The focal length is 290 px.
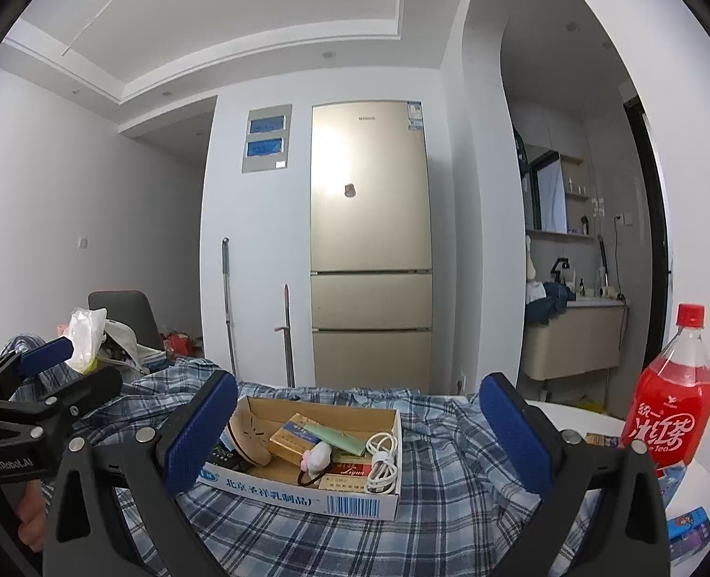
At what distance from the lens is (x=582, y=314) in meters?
1.173

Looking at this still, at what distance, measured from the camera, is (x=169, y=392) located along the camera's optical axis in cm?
42.2

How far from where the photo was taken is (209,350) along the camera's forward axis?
1.839m

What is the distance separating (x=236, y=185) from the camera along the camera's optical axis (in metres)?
1.762

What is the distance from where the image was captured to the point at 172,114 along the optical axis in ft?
6.265

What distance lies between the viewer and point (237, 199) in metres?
1.767

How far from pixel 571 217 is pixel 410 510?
6.981 feet

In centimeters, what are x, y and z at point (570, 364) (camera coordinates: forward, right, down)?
(122.2, 118.0, 41.5)

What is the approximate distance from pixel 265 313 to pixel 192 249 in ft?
7.456

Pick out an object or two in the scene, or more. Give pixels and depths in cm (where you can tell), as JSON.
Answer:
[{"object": "red iced-tea bottle", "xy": [670, 418]}, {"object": "dark chair", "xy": [121, 315], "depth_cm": 86.2}, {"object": "low cardboard box", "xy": [309, 493], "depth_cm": 21.5}, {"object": "white cable", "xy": [381, 462]}, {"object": "pink plush toy", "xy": [316, 458], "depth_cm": 26.2}, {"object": "blue plaid shirt", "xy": [432, 530], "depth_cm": 19.1}]

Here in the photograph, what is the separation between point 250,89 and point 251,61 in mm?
255

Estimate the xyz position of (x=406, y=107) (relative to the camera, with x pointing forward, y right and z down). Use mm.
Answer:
(1160, 241, -855)

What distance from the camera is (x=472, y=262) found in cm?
141.3

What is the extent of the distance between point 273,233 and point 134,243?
74.10 inches

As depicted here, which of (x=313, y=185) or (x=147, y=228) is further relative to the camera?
(x=147, y=228)

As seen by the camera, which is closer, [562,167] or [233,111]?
[562,167]

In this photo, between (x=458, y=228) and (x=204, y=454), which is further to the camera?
(x=458, y=228)

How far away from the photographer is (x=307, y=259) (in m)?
1.745
